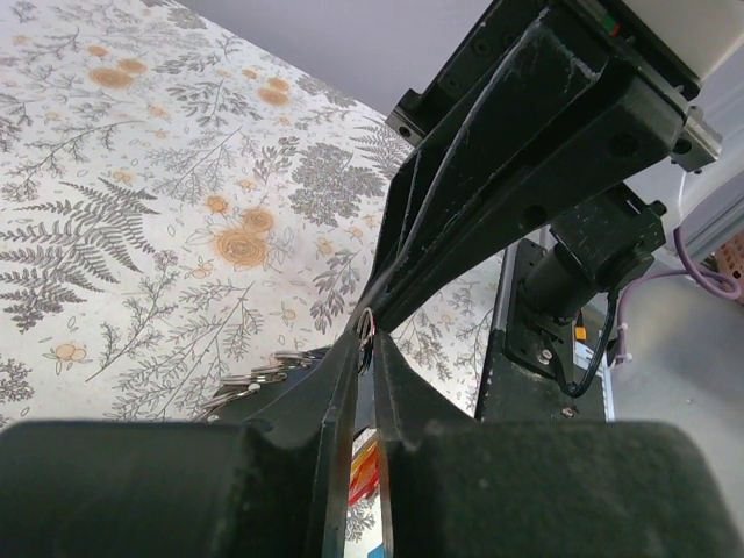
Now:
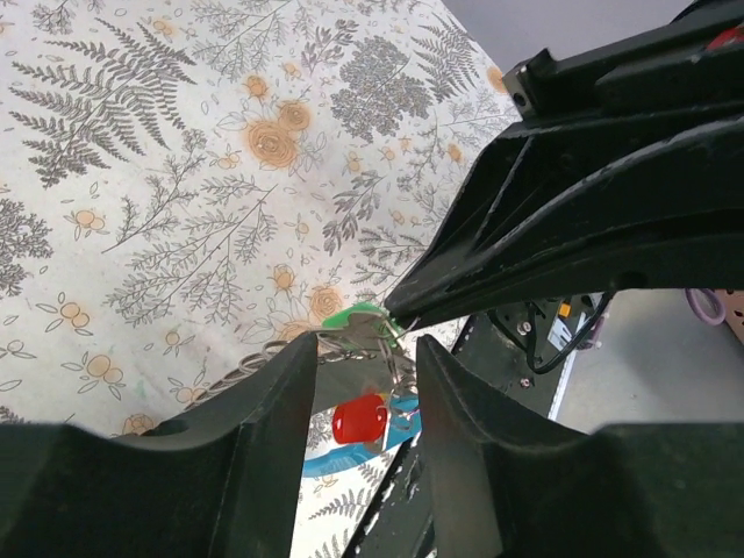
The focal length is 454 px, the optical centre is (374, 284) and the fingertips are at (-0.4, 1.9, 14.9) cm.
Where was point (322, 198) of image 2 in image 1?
[302, 283]
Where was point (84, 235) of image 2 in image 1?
[65, 368]
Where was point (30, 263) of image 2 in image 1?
[10, 407]
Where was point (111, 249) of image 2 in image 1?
[95, 376]
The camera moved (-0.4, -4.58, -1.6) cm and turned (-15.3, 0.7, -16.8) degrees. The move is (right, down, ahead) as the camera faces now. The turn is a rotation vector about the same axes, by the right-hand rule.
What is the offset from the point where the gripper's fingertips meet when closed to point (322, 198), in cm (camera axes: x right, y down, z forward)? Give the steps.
In image 1: (302, 283)
Lens distortion: small
With the camera's turn undone = (302, 283) rotated by (15.3, -0.7, 16.8) degrees = (315, 137)
Shift in y = 137 − 198 = -61 px
Pixels from centre = 137 − 284 = -147 px
Depth = (focal length × move down − pixels from centre × move ahead) ÷ shift = (454 × (-4.58) − (-147) × (-1.6)) ÷ (-61) = (-2079.32 − 235.2) ÷ (-61) = -2314.52 ÷ (-61) = 37.9 cm
Right of the camera = (x − centre x) × depth ÷ focal length = (322 − 374) × 37.9 ÷ 454 = -4.3 cm
Down from the camera = (y − centre y) × depth ÷ focal length = (198 − 284) × 37.9 ÷ 454 = -7.2 cm
From the fingertips = (right, down, depth) − fingertips = (-4.3, -7.2, 37.9) − (-0.4, 1.9, 14.9) = (-3.9, -9.1, 23.0) cm
Would closing now pinch that exact spot? no
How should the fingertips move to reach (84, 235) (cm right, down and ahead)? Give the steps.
In image 1: (65, 368)
Lens distortion: small
With the camera's turn undone = (65, 368) rotated by (15.3, -0.7, 16.8) degrees = (59, 152)
Shift in y = 152 − 235 = -83 px
Pixels from centre = 152 − 284 = -132 px
Depth = (focal length × move down − pixels from centre × move ahead) ÷ shift = (454 × (-4.58) − (-132) × (-1.6)) ÷ (-83) = (-2079.32 − 211.2) ÷ (-83) = -2290.52 ÷ (-83) = 27.6 cm
Right of the camera ≈ -17.9 cm
Down from the camera ≈ -3.1 cm
From the fingertips = (right, down, depth) − fingertips = (-17.9, -3.1, 27.6) − (-0.4, 1.9, 14.9) = (-17.5, -5.0, 12.7) cm
Would closing now pinch that exact spot? no
